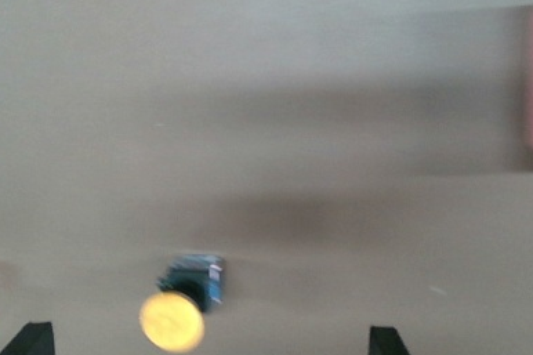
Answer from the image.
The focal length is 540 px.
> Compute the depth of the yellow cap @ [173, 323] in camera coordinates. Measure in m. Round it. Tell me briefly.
The yellow cap @ [173, 323] is at a depth of 0.33 m.
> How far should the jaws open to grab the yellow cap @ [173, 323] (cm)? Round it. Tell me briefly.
Measured across, the yellow cap @ [173, 323] comes to 4 cm.
